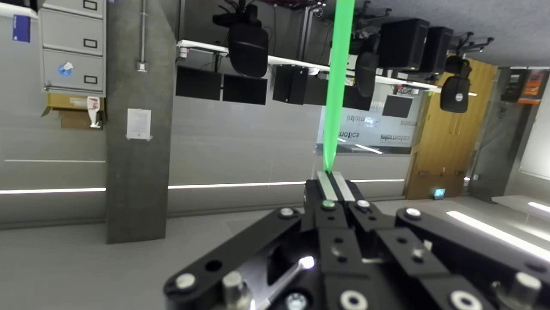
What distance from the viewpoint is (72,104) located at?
2568 mm

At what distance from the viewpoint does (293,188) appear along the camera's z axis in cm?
433.0

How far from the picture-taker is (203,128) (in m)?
3.55

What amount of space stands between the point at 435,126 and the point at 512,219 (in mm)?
1932

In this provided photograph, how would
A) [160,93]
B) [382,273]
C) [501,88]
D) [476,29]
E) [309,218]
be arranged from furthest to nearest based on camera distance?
1. [501,88]
2. [476,29]
3. [160,93]
4. [309,218]
5. [382,273]

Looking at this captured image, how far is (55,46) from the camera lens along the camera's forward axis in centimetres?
235.5

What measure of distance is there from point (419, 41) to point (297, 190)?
245.7 centimetres

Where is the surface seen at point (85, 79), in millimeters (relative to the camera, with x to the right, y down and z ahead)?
(-1571, -635, 2502)

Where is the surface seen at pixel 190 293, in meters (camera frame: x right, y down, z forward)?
(-0.022, 0.038, 0.081)

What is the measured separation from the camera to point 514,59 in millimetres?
4630

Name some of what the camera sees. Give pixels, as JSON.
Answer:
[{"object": "green straw", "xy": [337, 72]}]

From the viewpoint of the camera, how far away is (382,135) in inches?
189.29

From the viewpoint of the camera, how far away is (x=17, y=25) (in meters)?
2.39

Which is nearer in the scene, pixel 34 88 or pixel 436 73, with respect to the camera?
pixel 34 88

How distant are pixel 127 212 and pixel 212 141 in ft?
4.06

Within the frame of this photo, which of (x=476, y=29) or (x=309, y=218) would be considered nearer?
(x=309, y=218)

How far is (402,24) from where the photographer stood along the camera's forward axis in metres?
3.41

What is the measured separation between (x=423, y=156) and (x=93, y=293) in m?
5.05
